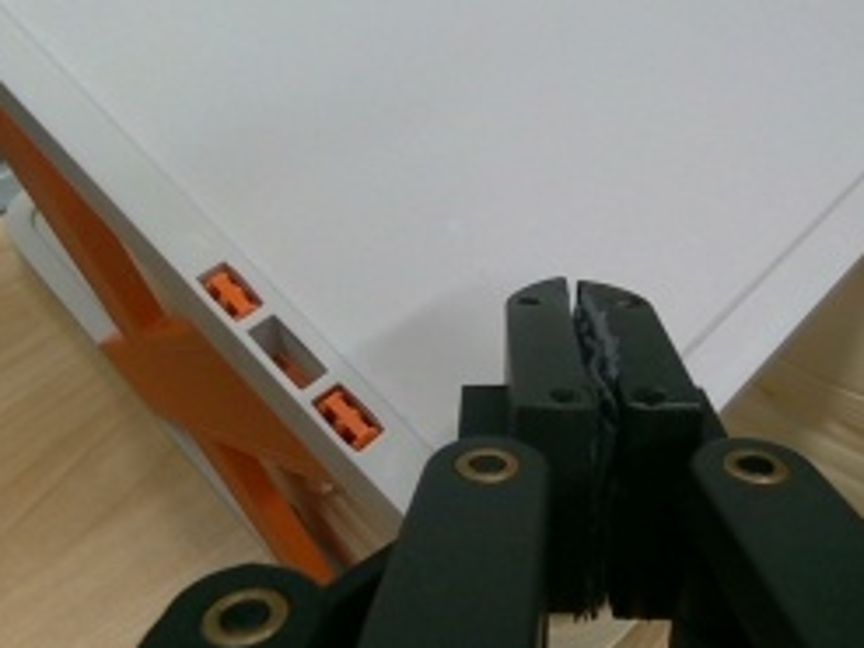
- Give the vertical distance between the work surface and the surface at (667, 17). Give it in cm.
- It's 17.3 cm up.
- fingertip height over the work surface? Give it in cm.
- The drop is 17.3 cm.
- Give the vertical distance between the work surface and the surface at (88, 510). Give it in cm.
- Its height is 0.0 cm.
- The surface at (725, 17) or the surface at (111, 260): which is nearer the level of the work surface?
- The surface at (111, 260) is lower.
